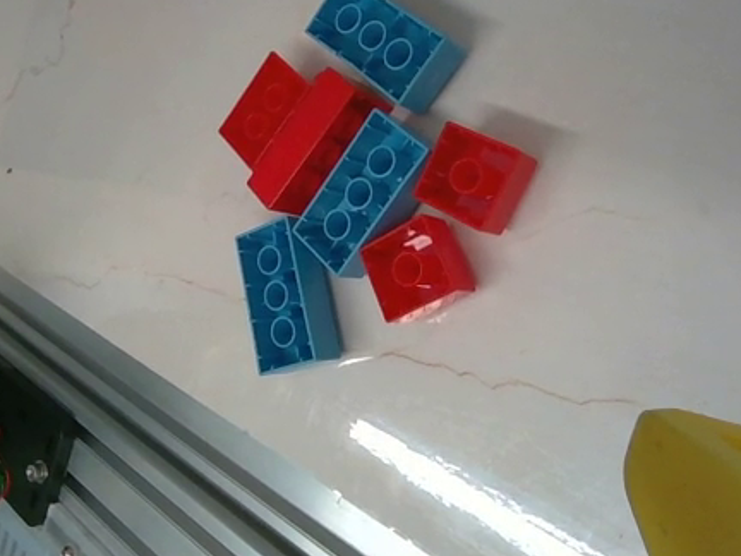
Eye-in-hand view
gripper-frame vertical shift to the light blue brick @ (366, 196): down 53 millimetres
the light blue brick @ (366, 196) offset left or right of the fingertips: right 30 millimetres
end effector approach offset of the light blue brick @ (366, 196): 180 millimetres
